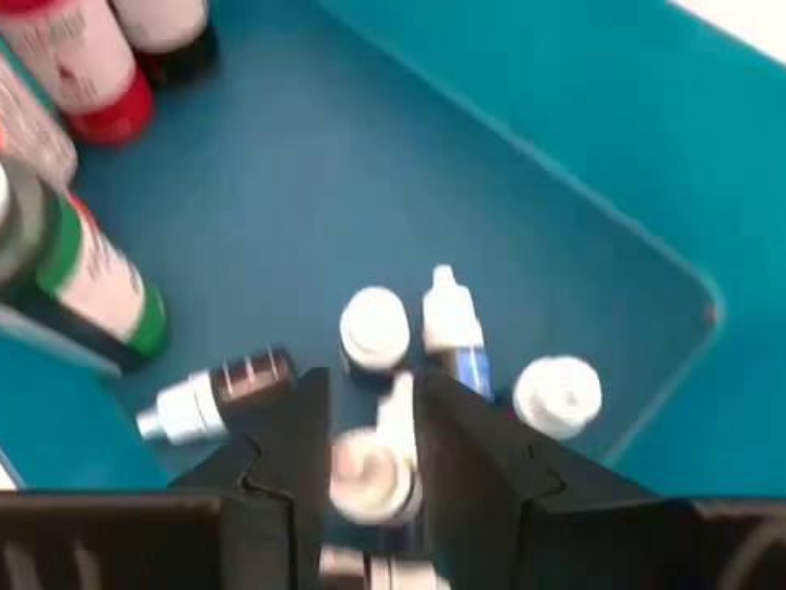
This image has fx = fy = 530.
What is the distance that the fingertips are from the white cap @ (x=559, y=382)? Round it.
2 inches

